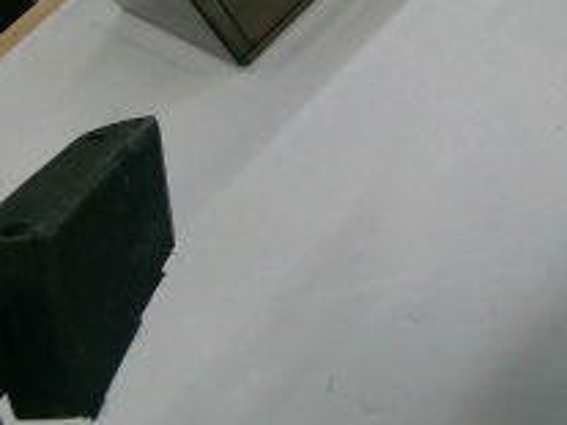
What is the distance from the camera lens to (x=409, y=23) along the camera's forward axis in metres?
0.21

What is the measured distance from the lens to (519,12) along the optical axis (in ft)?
0.60

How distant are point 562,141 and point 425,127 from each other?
0.135 feet

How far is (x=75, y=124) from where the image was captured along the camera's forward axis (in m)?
0.28

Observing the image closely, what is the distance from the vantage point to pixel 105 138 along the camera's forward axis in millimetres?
101

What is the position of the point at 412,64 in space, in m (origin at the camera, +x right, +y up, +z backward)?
(0.043, 0.050, -0.194)

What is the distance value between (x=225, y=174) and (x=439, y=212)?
0.268 ft

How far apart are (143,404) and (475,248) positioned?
9.8cm

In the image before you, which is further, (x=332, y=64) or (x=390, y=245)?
(x=332, y=64)

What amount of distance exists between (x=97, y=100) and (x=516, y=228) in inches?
8.13

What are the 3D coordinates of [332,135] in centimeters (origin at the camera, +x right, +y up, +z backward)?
(1.7, 2.5, -19.3)

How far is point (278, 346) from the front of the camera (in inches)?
6.19

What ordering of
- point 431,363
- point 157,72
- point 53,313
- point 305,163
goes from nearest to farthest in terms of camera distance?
1. point 53,313
2. point 431,363
3. point 305,163
4. point 157,72

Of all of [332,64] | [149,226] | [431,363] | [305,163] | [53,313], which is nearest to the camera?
[53,313]

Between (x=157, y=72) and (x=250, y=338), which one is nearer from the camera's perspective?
(x=250, y=338)

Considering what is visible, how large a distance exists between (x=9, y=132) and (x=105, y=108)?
0.197ft

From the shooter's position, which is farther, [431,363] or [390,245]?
[390,245]

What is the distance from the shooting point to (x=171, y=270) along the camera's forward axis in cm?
19.4

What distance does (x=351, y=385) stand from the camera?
14.1 cm

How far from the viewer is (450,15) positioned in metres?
0.20

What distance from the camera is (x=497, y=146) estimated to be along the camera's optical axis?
15.8 cm

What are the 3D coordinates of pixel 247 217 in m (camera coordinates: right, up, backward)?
(-0.011, -0.002, -0.190)

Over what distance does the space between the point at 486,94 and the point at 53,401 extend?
0.460ft
